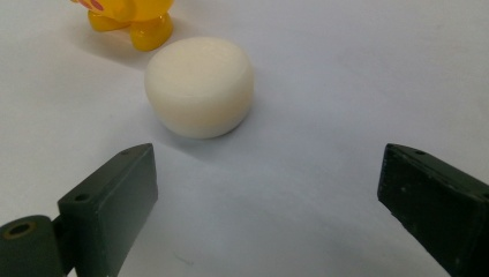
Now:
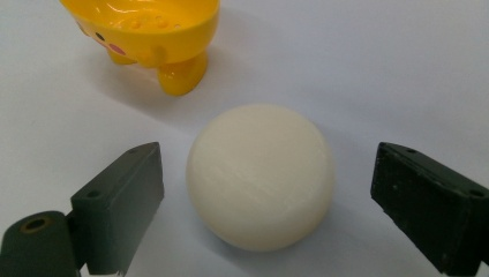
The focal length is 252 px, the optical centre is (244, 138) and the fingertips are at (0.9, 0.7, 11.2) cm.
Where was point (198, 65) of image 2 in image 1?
[164, 29]
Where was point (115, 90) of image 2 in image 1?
[94, 48]
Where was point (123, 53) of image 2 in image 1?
[101, 8]
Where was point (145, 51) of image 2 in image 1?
[119, 4]
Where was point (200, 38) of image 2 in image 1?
out of view
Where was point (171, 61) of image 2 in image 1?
[140, 18]
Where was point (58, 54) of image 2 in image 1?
[45, 24]
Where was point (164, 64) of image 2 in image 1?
[134, 21]
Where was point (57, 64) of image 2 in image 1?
[43, 30]
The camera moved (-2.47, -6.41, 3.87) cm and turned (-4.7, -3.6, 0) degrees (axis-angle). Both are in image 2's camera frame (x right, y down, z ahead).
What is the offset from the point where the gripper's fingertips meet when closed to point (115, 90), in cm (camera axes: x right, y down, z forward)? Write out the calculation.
Match in image 1: (94, 48)
Lens distortion: small
Corrected for the turn = (94, 48) rotated by (4.7, 3.6, 0) degrees = (110, 28)
Shift in y = 28 − 90 = -62 px
Pixels from centre = 28 − 138 = -110 px
Depth = (focal length × move down − pixels from centre × move ahead) ÷ shift = (252 × (-6.41) − (-110) × 3.87) ÷ (-62) = (-1615.32 − (-425.7)) ÷ (-62) = -1189.62 ÷ (-62) = 19.2 cm
Right of the camera = (x − centre x) × depth ÷ focal length = (115 − 244) × 19.2 ÷ 252 = -9.8 cm
Down from the camera = (y − centre y) × depth ÷ focal length = (90 − 138) × 19.2 ÷ 252 = -3.7 cm
From the fingertips = (right, down, depth) − fingertips = (-9.8, -3.7, 19.2) − (0.9, 0.7, 11.2) = (-10.7, -4.4, 8.0) cm
Between the fingers? no
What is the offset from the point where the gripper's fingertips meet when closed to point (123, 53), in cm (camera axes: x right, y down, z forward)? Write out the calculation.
Match in image 1: (101, 8)
Lens distortion: small
Corrected for the turn = (101, 8) rotated by (4.7, 3.6, 0) degrees = (115, -14)
Shift in y = -14 − 53 = -67 px
Pixels from centre = -14 − 138 = -152 px
Depth = (focal length × move down − pixels from centre × move ahead) ÷ shift = (252 × (-6.41) − (-152) × 3.87) ÷ (-67) = (-1615.32 − (-588.24)) ÷ (-67) = -1027.08 ÷ (-67) = 15.3 cm
Right of the camera = (x − centre x) × depth ÷ focal length = (123 − 244) × 15.3 ÷ 252 = -7.3 cm
Down from the camera = (y − centre y) × depth ÷ focal length = (53 − 138) × 15.3 ÷ 252 = -5.2 cm
From the fingertips = (right, down, depth) − fingertips = (-7.3, -5.2, 15.3) − (0.9, 0.7, 11.2) = (-8.2, -5.9, 4.1) cm
Between the fingers? no
